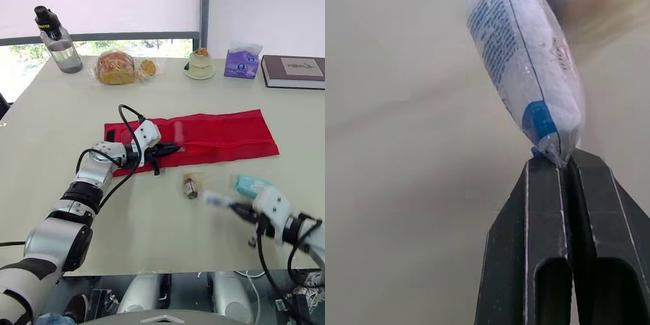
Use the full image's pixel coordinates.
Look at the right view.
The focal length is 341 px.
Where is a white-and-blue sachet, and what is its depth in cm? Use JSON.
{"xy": [526, 64], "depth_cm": 9.4}
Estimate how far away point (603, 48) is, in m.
0.186
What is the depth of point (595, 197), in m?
0.069
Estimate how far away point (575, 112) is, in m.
0.086
